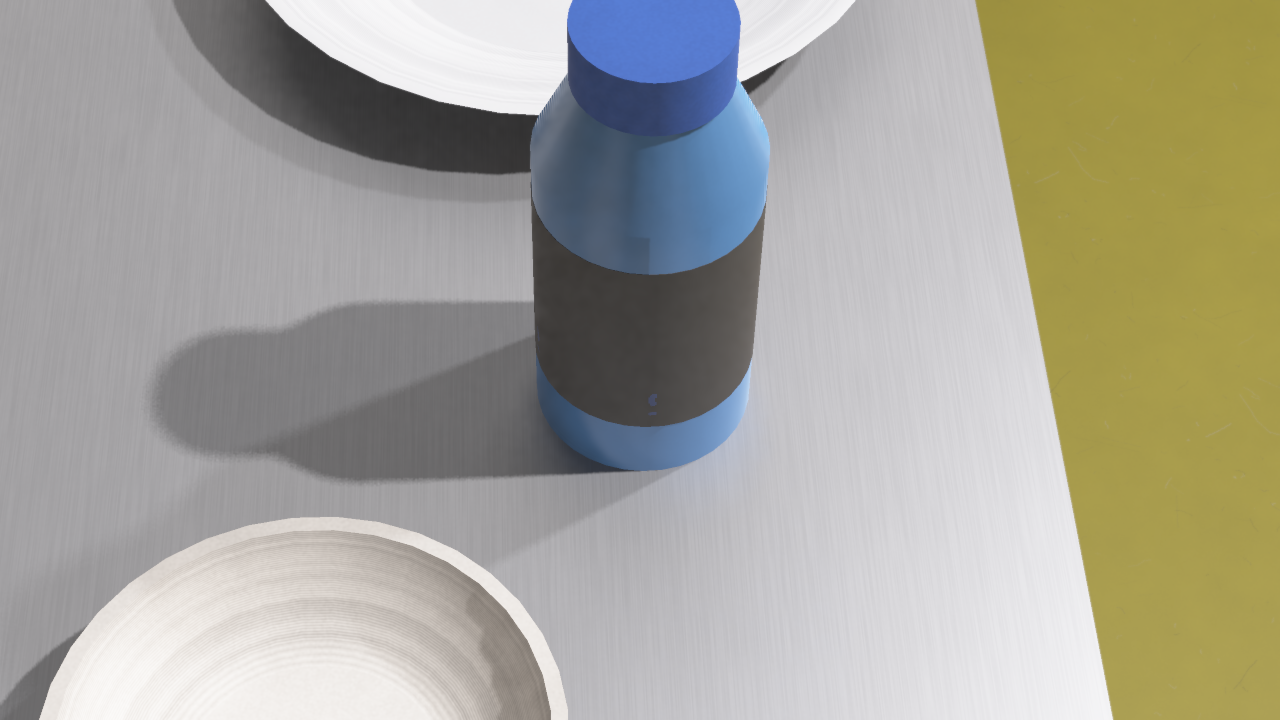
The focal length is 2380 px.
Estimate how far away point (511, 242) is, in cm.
51.5
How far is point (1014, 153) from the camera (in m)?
1.191
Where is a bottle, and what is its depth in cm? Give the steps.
Pixel: (647, 233)
Edges: (532, 235), (762, 235)
Span in pixels = 762 - 532 = 230 px
Real span ~ 4.3 cm
Distance from the camera = focal length * real span / span in pixels = 2380 * 4.3 / 230 = 44.5 cm
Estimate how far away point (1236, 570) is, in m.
1.040
